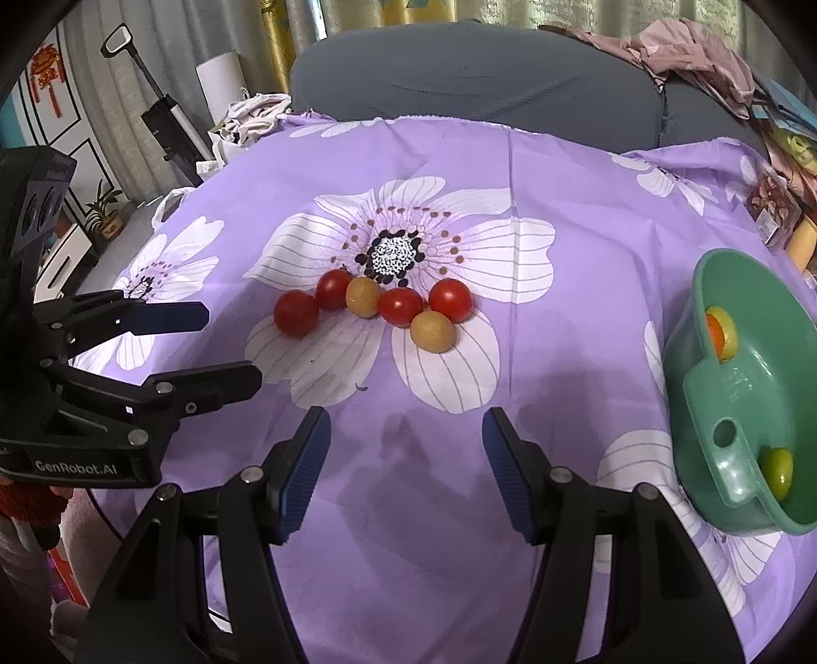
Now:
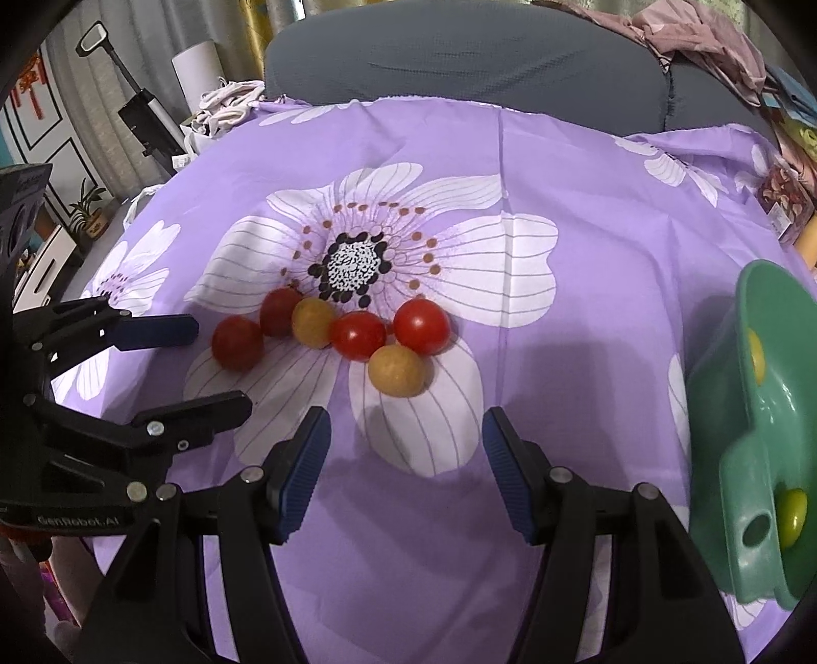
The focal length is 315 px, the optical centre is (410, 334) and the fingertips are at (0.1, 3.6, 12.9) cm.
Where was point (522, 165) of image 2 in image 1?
[528, 180]
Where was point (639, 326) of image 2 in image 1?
[620, 304]
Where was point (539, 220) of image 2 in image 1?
[541, 223]
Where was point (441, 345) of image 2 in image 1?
[465, 315]
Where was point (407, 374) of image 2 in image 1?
[442, 331]
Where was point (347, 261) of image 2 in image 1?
[389, 252]
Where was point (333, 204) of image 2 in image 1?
[375, 207]
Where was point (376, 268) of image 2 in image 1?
[412, 258]
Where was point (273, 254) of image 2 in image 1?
[323, 245]
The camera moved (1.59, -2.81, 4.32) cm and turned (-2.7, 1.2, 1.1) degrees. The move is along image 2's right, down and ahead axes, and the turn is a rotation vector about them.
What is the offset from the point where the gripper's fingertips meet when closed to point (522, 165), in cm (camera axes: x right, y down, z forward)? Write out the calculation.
In image 1: (528, 180)
Lens distortion: too large to triangulate
Depth by eye ≈ 25.0 cm
Right of the camera ≈ 10.5 cm
Down from the camera ≈ -15.8 cm
Offset = (right, down, depth) - fingertips = (10.5, -15.8, 25.0) - (0.1, 3.6, 12.9) = (10.4, -19.4, 12.1) cm
Would closing now pinch that exact spot? no
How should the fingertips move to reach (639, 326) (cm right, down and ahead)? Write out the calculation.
In image 1: (620, 304)
Lens distortion: too large to triangulate
Depth by eye ≈ 13.0 cm
Right of the camera ≈ 11.8 cm
Down from the camera ≈ -0.4 cm
Offset = (right, down, depth) - fingertips = (11.8, -0.4, 13.0) - (0.1, 3.6, 12.9) = (11.7, -4.0, 0.1) cm
Would closing now pinch that exact spot? no
